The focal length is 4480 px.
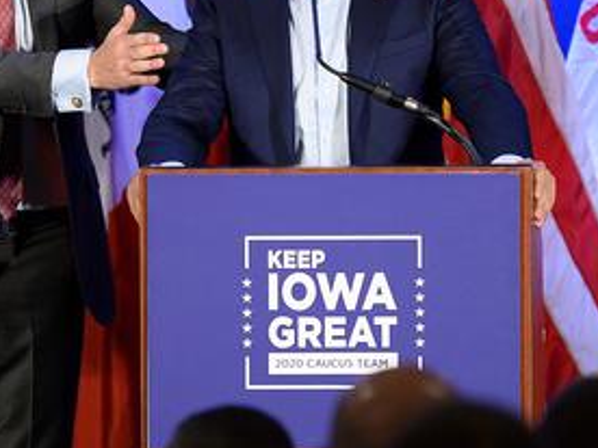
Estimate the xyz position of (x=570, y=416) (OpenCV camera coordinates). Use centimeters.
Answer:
(34, 24, 555)

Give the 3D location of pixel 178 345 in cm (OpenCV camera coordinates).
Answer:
(-23, 23, 850)

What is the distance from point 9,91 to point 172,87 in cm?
57

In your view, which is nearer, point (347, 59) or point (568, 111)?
point (347, 59)

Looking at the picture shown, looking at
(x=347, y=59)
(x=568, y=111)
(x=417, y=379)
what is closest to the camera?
(x=417, y=379)

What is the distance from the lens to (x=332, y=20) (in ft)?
33.2

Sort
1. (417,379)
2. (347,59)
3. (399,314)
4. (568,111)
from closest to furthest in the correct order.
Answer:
(417,379), (399,314), (347,59), (568,111)

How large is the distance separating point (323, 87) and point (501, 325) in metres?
1.59

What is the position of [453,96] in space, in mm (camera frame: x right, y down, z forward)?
(337, -278, 9769)

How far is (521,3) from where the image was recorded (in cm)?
1254

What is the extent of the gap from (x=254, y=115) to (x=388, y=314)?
151 centimetres

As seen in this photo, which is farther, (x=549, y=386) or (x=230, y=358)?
(x=549, y=386)

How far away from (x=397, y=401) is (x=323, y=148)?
13.1 ft

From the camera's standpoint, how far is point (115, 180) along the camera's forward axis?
12.6 metres

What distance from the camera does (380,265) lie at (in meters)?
8.43

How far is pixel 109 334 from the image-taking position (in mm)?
12802

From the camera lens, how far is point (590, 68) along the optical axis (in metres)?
12.6

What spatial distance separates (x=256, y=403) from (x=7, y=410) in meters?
1.59

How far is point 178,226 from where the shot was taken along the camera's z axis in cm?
849

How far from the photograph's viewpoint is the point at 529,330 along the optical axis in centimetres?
849

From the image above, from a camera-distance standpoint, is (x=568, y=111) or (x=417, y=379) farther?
(x=568, y=111)

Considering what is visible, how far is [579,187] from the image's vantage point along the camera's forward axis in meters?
12.5

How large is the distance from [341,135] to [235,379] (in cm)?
154
